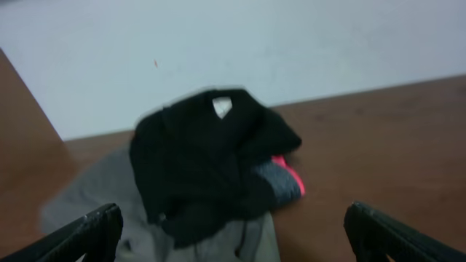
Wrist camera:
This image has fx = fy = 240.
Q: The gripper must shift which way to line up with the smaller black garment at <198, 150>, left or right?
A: Left
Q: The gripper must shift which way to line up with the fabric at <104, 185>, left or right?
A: Left
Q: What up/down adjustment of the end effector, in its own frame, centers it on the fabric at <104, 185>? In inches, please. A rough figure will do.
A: Down: 5 in
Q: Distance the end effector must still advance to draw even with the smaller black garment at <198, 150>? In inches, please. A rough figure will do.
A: 7 in
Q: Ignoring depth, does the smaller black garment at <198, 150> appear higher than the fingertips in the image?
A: Yes
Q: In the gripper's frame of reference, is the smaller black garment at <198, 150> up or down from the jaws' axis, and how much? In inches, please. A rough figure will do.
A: Down: 3 in
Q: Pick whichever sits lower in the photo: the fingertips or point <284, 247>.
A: Point <284, 247>
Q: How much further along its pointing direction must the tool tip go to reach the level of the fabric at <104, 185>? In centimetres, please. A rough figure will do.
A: 19 cm
